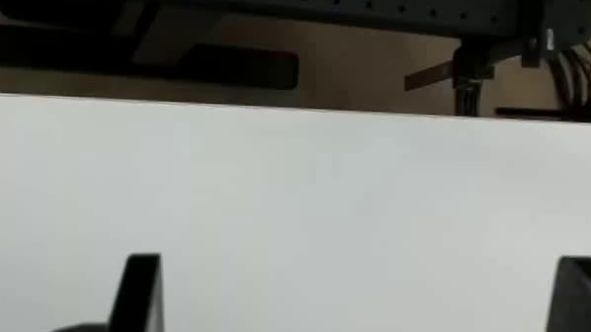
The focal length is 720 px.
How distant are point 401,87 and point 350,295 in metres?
1.079

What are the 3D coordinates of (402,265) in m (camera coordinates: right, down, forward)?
(0.107, 0.101, 0.744)

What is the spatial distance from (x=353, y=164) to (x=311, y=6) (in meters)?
0.176

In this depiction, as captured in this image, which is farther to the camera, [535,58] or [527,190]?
[527,190]

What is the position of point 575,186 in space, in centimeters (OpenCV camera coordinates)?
(29.6, 2.3, 80.6)

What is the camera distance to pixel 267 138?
2.290ft

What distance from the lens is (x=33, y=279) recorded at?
0.628 meters

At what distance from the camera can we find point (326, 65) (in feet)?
5.497

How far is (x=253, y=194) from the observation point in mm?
694

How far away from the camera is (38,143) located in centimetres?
62.9

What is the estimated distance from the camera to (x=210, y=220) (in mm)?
681

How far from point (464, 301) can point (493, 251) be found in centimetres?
6.1

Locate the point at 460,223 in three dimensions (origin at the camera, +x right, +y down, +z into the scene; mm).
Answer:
(167, 60, 764)

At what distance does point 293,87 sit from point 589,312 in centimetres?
147.2

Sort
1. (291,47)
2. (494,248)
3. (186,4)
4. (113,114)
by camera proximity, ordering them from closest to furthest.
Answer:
1. (186,4)
2. (113,114)
3. (494,248)
4. (291,47)

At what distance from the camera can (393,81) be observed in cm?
173.3

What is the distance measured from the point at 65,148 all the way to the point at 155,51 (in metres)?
0.651

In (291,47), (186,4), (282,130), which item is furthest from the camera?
(291,47)

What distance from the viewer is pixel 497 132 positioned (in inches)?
30.56

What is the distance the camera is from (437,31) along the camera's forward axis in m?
0.667

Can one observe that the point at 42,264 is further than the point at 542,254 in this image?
No

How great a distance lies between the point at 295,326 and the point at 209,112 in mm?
225
